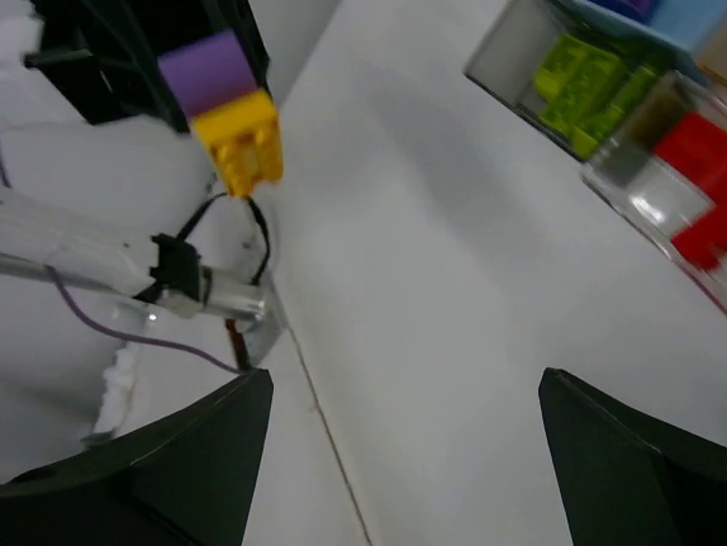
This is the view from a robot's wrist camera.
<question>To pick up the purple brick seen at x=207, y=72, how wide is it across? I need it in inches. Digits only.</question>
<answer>1.3</answer>
